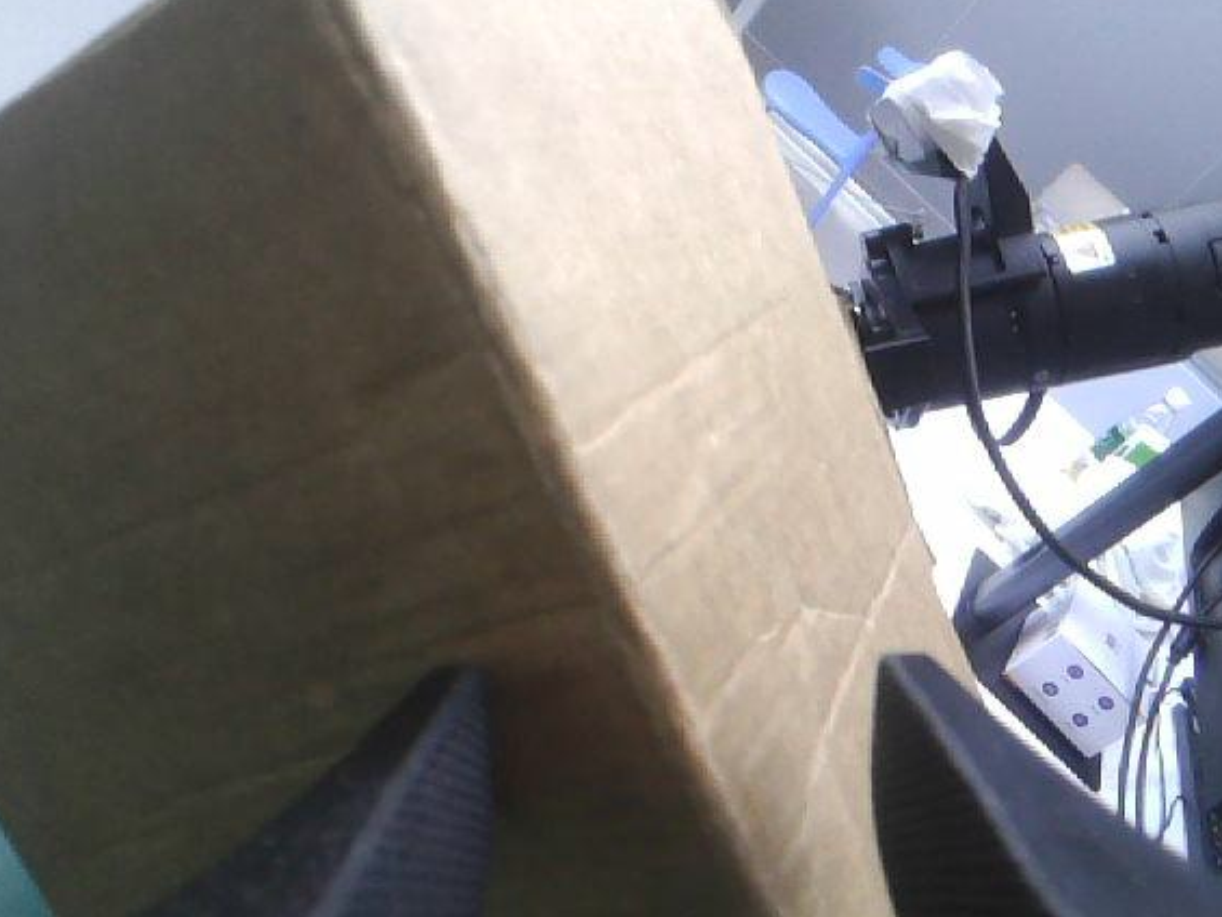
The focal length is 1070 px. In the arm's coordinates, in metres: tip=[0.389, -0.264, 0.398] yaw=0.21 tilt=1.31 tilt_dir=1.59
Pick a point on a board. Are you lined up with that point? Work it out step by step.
Board: pixel (420, 422)
Spot straight below the gripper: (684, 735)
Gap right in the picture: about -0.041 m
Gap up in the picture: about 0.013 m
Picture right, in the arm's axes = (cos(yaw), sin(yaw)) = (cos(0.21), sin(0.21)) = (0.978, 0.208)
Picture up, in the arm's axes = (-sin(yaw), cos(yaw)) = (-0.208, 0.978)
Move = gap right * picture right + gap up * picture up = -0.041 * (0.978, 0.208) + 0.013 * (-0.208, 0.978) = (-0.043, 0.004) m
Goal = tip + move = (0.389, -0.264) + (-0.043, 0.004) = (0.346, -0.260) m
Length of the move = sqrt((-0.043)^2 + 0.004^2) = 0.043 m
Lined up (within 0.02 m)? 0.043 >= 0.02, so no
